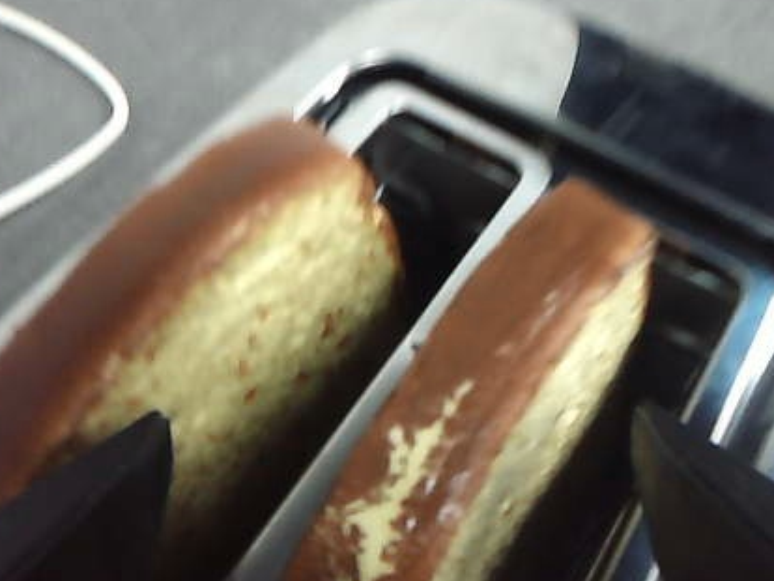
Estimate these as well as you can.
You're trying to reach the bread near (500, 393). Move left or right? right
